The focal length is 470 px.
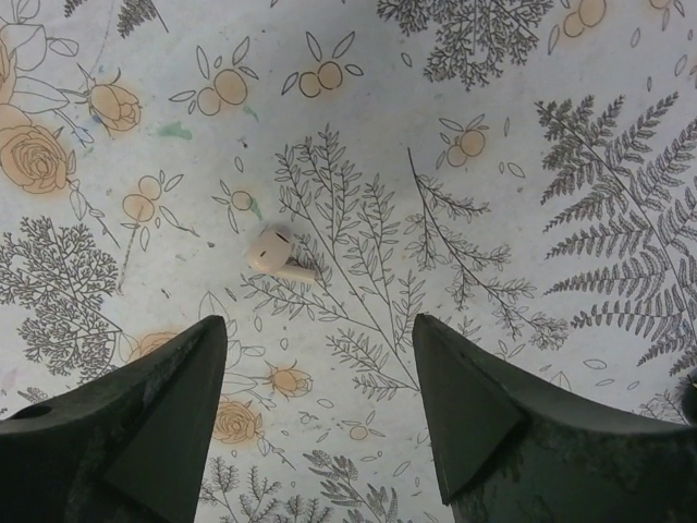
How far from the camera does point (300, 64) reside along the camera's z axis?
0.561 ft

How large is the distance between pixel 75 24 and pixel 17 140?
49mm

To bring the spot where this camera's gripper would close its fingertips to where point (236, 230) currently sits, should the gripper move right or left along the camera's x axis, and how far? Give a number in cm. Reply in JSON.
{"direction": "left", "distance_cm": 3.7}

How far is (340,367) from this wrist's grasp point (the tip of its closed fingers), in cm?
8.1

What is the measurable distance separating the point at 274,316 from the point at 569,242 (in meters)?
0.132

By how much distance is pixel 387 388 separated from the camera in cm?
23.0

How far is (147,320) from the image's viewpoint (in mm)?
206

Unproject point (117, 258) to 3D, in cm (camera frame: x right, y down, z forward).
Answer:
(-9.8, -0.1, 19.3)

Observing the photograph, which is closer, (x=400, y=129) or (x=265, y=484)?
(x=400, y=129)

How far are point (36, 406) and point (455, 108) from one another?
164 mm

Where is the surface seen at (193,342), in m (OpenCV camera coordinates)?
(-0.038, 0.020, 0.112)

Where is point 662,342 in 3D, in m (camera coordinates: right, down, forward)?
(0.151, 0.039, 0.233)

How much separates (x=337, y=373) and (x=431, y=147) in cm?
11.2

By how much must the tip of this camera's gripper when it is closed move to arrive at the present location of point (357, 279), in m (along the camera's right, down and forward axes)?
(0.013, -0.012, 0.058)

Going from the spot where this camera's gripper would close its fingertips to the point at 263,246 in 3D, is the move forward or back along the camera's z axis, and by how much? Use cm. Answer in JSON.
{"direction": "forward", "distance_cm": 4.5}

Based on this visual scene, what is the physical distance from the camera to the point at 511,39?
174mm

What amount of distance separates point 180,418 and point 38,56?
145 millimetres

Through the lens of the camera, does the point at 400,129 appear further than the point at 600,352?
No

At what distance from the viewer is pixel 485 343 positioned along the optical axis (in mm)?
225

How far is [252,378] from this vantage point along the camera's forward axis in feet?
0.728

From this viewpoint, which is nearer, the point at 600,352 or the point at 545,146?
the point at 545,146

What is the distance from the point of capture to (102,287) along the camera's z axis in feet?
0.649

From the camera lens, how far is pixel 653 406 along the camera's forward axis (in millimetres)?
248

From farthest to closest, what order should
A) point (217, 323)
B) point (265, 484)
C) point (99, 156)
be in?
point (265, 484) > point (99, 156) > point (217, 323)

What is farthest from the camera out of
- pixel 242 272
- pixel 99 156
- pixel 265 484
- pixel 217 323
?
pixel 265 484

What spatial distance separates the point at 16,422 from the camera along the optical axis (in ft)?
0.211

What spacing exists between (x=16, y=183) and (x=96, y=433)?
0.522 feet
